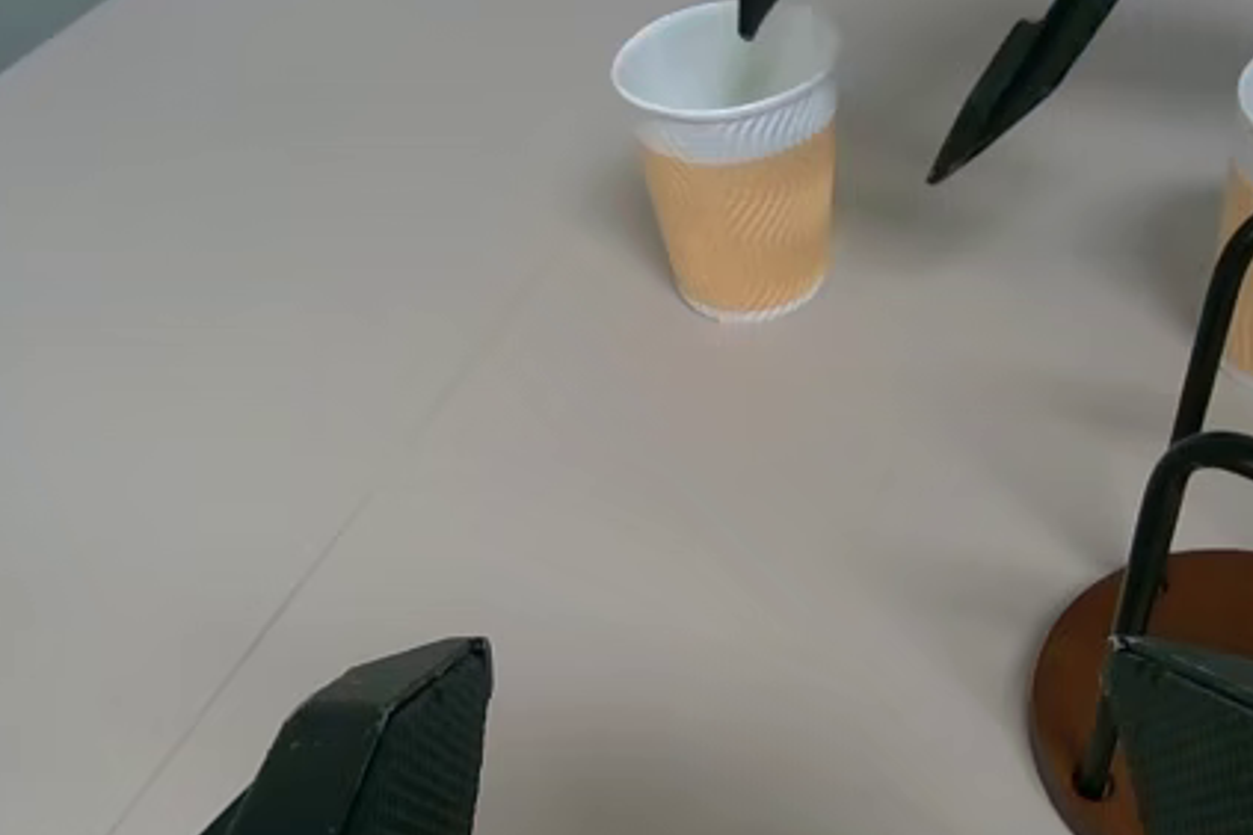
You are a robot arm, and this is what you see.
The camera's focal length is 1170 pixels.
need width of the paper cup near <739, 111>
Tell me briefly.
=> The width across the paper cup near <739, 111> works out to 6 cm.
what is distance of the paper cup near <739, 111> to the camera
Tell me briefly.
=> The camera sees the paper cup near <739, 111> at a depth of 34 cm.
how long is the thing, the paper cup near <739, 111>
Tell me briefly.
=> Judging from the image, the paper cup near <739, 111> is about 10 cm long.
